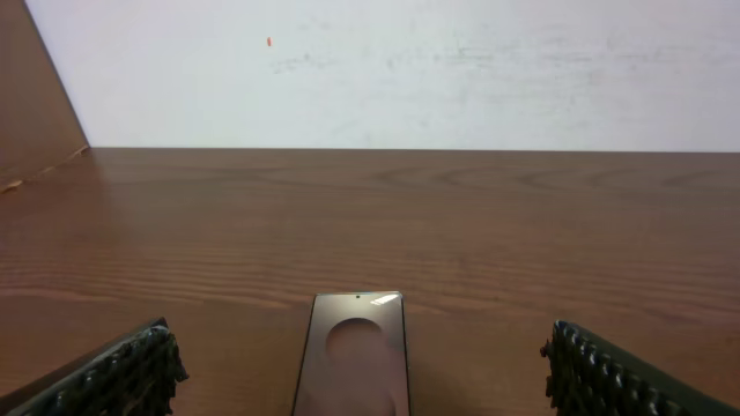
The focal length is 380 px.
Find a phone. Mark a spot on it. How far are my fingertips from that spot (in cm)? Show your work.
Where the fingertips would meet: pixel (369, 341), depth ~ 9.5 cm
Phone: pixel (353, 376), depth ~ 26.9 cm
Forward = object depth - fingertip depth = 26.9 - 9.5 = 17.4 cm
Right of the fingertips ~ -1.3 cm
Down from the fingertips ~ 8.7 cm
Distance = sqrt(forward**2 + right**2 + down**2) = sqrt(17.4**2 + (-1.3)**2 + 8.7**2) = 19.5 cm
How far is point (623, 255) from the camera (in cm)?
37.6
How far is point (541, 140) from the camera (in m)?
0.603
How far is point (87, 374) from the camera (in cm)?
6.7
